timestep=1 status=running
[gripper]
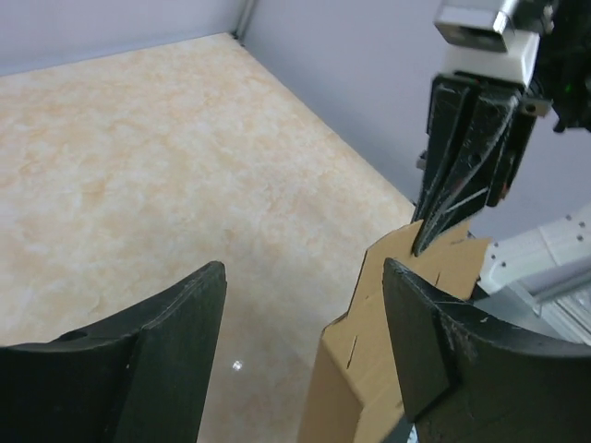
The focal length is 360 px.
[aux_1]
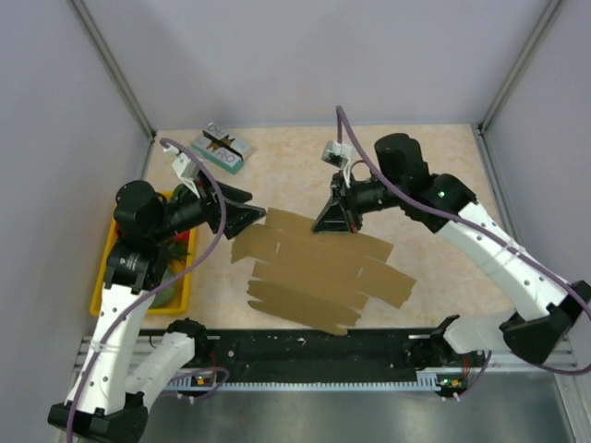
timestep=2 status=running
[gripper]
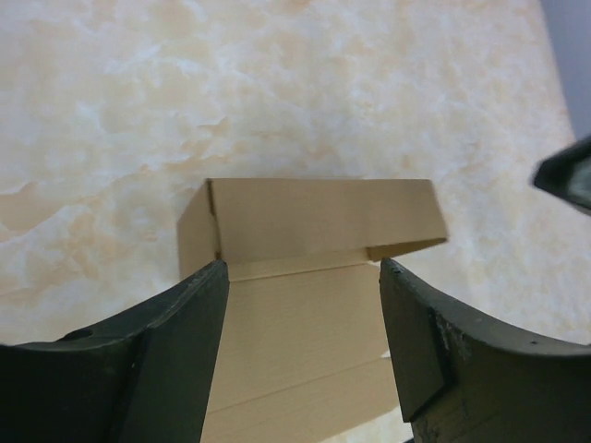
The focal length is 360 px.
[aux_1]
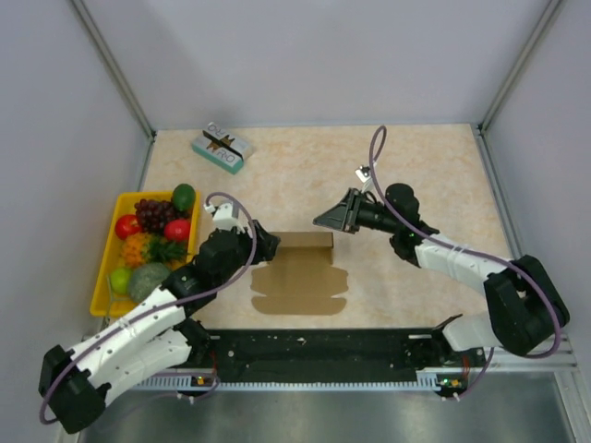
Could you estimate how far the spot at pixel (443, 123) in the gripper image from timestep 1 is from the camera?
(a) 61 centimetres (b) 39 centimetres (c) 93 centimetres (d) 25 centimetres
d
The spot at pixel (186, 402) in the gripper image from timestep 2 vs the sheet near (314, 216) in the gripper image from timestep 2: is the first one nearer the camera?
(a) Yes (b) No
a
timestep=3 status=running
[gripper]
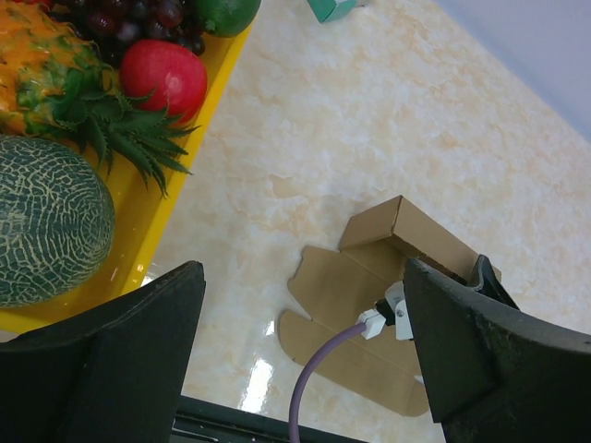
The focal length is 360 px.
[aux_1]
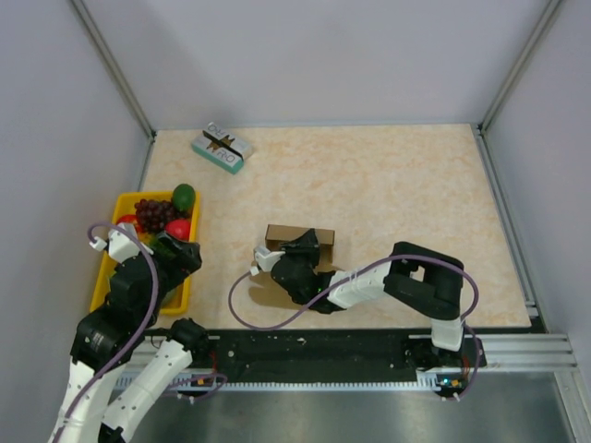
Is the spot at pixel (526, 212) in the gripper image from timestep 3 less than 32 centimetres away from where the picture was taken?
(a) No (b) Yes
a
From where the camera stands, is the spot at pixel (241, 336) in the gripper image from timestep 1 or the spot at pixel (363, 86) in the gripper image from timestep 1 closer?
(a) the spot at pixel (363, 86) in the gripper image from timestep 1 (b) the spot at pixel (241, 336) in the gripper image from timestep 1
b
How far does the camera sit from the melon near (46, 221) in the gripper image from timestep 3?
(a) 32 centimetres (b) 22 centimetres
b
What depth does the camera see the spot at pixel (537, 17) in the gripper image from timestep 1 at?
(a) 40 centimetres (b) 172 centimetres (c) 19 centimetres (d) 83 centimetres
c
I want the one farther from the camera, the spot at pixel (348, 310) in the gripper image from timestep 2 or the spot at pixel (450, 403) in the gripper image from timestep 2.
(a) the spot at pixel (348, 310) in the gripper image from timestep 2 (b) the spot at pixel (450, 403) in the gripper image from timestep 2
a
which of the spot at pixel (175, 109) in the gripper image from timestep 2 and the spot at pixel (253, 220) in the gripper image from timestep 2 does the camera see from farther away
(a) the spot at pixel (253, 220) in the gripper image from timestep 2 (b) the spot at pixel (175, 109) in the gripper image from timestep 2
b
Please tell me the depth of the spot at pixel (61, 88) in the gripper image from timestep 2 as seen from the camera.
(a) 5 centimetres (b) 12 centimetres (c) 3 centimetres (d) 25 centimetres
d
